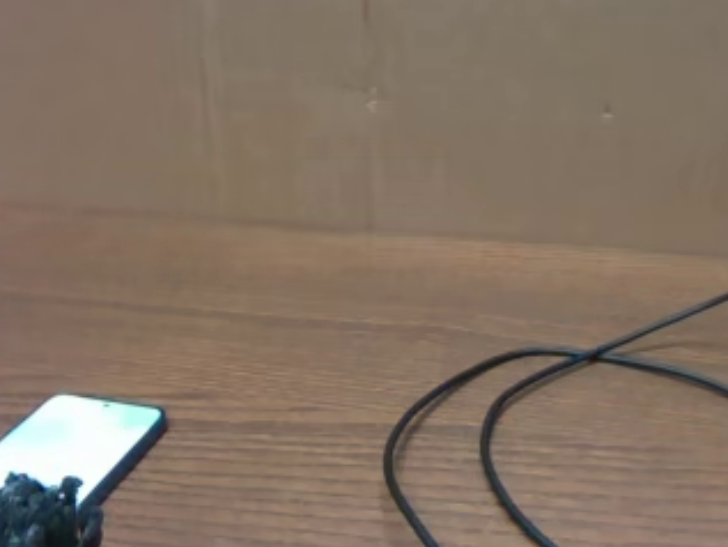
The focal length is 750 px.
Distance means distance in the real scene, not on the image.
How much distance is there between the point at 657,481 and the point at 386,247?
32.9 cm

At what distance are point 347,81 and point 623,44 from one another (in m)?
0.223

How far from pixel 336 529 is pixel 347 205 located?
36.1 centimetres

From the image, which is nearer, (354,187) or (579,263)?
(579,263)

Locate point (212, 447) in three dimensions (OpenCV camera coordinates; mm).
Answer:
(-81, 94, 419)

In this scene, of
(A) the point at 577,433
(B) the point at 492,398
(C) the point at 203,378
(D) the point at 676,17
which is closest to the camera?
(A) the point at 577,433

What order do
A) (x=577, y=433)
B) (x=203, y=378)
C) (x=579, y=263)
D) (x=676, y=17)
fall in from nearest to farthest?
(x=577, y=433)
(x=203, y=378)
(x=676, y=17)
(x=579, y=263)

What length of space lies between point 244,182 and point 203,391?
27.3 centimetres

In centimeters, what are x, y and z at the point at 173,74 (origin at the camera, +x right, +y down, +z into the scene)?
(-16.5, -17.4, 66.6)

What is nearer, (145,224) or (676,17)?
(676,17)

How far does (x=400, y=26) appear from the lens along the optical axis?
58.5cm

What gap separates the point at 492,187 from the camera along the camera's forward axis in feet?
2.033

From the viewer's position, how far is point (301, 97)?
63.9 centimetres

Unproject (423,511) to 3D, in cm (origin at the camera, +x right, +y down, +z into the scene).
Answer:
(3.0, 11.5, 36.3)

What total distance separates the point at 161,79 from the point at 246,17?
10.4cm

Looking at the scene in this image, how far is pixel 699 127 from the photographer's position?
54.6 cm

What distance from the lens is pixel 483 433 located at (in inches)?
16.04

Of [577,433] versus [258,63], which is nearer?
[577,433]

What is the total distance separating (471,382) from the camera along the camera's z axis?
45.7cm

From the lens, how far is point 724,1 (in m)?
0.503

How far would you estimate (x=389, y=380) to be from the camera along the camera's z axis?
0.463m

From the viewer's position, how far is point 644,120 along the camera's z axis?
556 mm

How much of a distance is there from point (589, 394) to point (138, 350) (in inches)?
11.58
